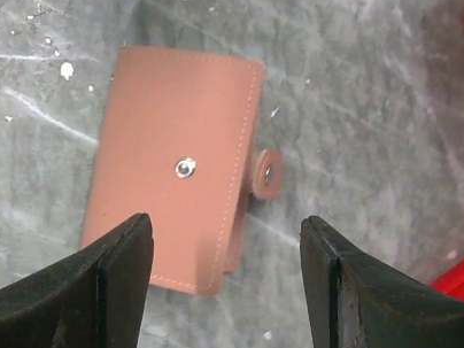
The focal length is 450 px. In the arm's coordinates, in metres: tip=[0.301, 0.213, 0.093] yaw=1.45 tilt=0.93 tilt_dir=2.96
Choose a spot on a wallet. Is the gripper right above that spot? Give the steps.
Wallet: pixel (179, 161)
Spot straight below the gripper: (227, 213)
Offset right in the picture ≈ -0.021 m
Offset up in the picture ≈ 0.023 m
Picture right, in the arm's axes = (cos(yaw), sin(yaw)) = (cos(1.45), sin(1.45)) = (0.121, 0.993)
Picture up, in the arm's axes = (-sin(yaw), cos(yaw)) = (-0.993, 0.121)
Move = offset right * picture right + offset up * picture up = -0.021 * (0.121, 0.993) + 0.023 * (-0.993, 0.121) = (-0.025, -0.018) m
New position = tip + move = (0.301, 0.213) + (-0.025, -0.018) = (0.276, 0.195) m
Distance to move = sqrt((-0.025)^2 + (-0.018)^2) = 0.031 m
Lined up (within 0.02 m)? 0.031 >= 0.02, so no
